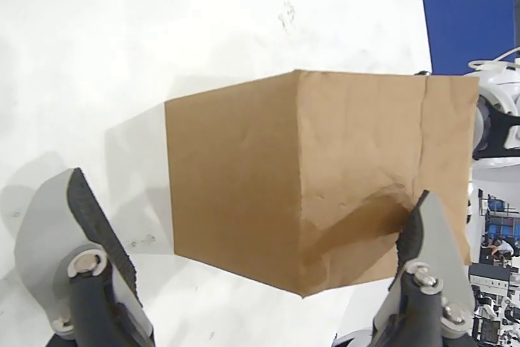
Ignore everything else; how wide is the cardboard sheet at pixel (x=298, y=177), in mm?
~77 millimetres
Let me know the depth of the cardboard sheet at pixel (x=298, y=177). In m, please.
~0.103 metres
